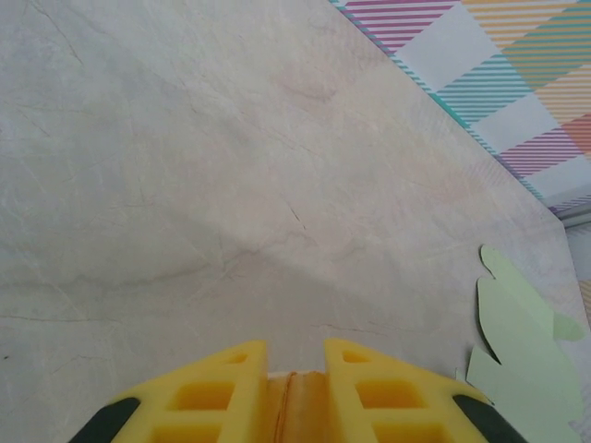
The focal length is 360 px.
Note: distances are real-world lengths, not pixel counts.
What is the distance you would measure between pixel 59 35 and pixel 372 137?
24.9 centimetres

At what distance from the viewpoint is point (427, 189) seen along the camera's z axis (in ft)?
1.22

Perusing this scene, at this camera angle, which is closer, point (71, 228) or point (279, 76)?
point (71, 228)

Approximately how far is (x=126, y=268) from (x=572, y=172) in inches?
27.60

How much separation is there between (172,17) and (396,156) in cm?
22.9

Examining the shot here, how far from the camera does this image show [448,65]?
45.4 centimetres

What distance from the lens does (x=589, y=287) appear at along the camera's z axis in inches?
25.25

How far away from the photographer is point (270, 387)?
8.9 centimetres

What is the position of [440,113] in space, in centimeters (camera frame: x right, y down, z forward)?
(18.9, -13.7, 45.6)

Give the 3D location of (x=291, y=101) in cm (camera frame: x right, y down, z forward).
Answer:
(0.1, -9.4, 28.0)

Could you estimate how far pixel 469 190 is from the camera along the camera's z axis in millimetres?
440

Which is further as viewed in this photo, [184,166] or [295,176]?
[295,176]

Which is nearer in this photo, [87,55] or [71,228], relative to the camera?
[71,228]

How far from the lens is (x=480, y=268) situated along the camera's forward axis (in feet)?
1.29

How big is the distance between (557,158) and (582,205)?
16.7cm

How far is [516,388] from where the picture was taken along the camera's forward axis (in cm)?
36.1

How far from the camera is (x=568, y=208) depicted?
0.68m

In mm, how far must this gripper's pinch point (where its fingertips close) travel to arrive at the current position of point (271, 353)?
116

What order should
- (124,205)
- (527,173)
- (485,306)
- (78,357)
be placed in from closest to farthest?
(78,357) → (124,205) → (485,306) → (527,173)

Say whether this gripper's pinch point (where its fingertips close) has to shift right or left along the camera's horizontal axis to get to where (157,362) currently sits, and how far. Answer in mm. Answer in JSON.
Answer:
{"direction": "left", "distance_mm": 61}

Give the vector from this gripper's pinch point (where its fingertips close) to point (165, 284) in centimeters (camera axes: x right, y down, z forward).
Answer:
(-6.2, -0.5, 8.4)

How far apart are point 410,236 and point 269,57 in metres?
0.19

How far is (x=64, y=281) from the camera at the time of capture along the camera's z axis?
15.1cm

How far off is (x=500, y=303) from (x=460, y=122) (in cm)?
27.2

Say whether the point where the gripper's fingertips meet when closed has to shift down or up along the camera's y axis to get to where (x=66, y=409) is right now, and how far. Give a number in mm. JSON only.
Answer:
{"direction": "down", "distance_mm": 37}

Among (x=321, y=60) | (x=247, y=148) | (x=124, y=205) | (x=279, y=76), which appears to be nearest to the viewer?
(x=124, y=205)

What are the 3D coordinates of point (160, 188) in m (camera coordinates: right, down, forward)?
(-0.069, -0.018, 0.191)
